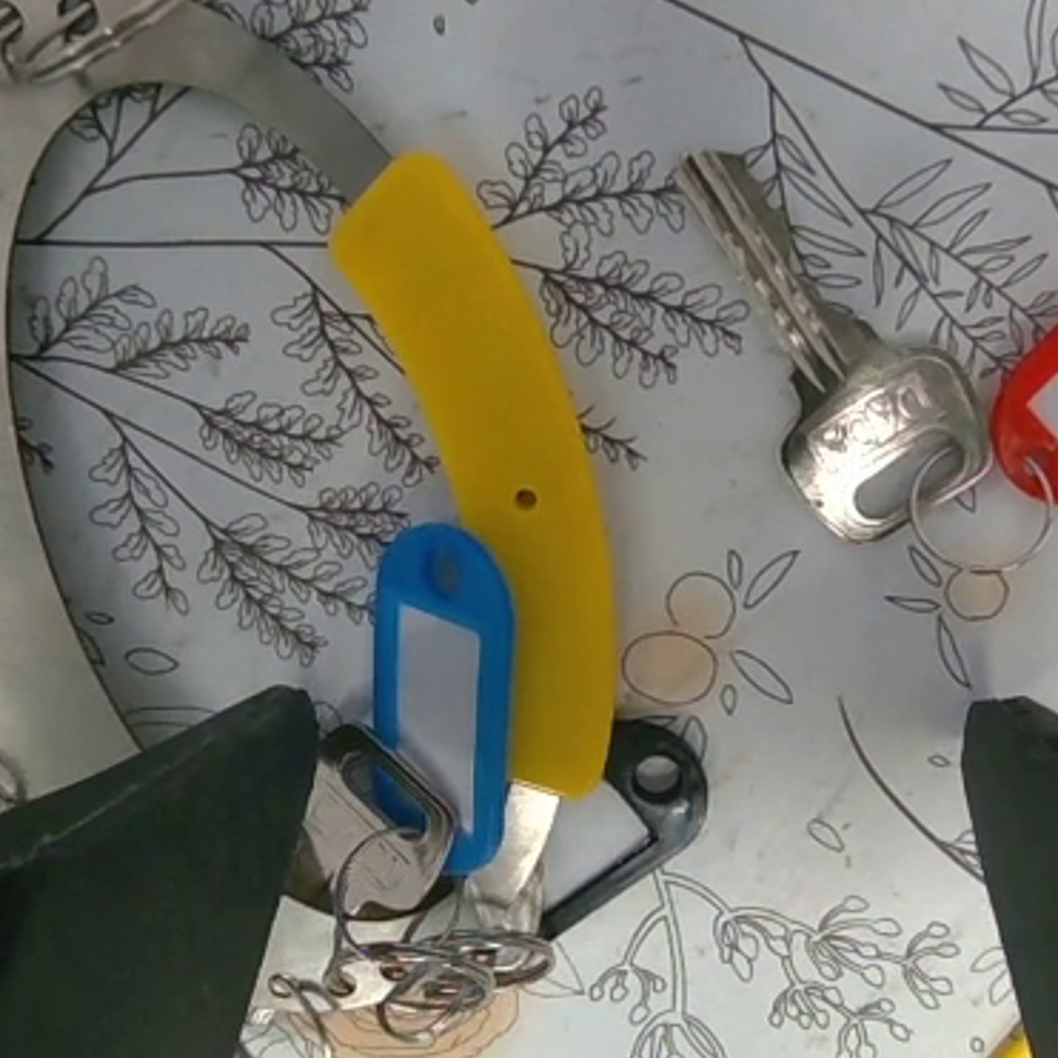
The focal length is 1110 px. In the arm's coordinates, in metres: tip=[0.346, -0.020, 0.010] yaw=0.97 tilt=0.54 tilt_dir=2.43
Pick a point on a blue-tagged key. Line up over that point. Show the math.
Blue-tagged key: at (443, 594)
Where the gripper would land: (633, 710)
Error right in the picture ≈ -0.024 m
Error up in the picture ≈ 0.019 m
Picture right, in the arm's axes = (cos(yaw), sin(yaw)) = (cos(0.97), sin(0.97)) = (0.565, 0.825)
Picture up, in the arm's axes = (-sin(yaw), cos(yaw)) = (-0.825, 0.565)
Move = error right * picture right + error up * picture up = -0.024 * (0.565, 0.825) + 0.019 * (-0.825, 0.565) = (-0.029, -0.009) m
Goal = tip + move = (0.346, -0.020) + (-0.029, -0.009) = (0.317, -0.029) m
Distance to move = sqrt((-0.029)^2 + (-0.009)^2) = 0.030 m
Lined up before the move (within 0.02 m)? 0.030 >= 0.02, so no
